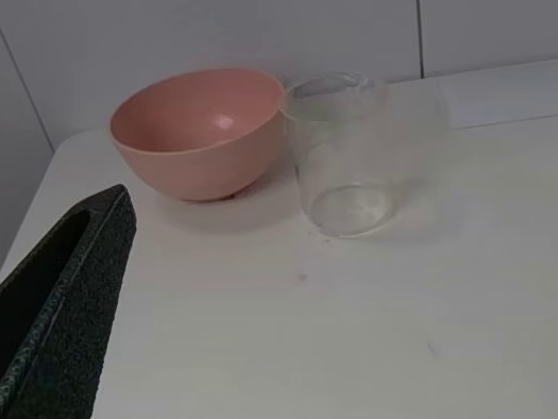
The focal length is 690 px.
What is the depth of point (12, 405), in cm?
7.6
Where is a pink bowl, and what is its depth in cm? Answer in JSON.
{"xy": [196, 129], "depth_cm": 62.6}
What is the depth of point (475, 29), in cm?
69.9
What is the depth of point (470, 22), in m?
0.694
